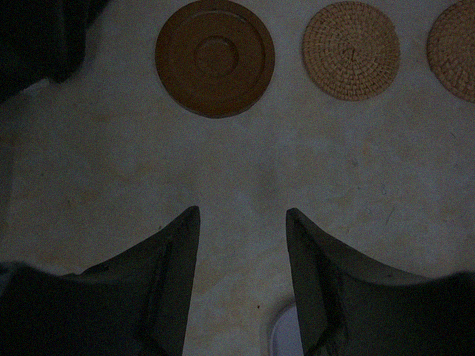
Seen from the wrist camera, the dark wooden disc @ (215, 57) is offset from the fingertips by 1.0 inches left.
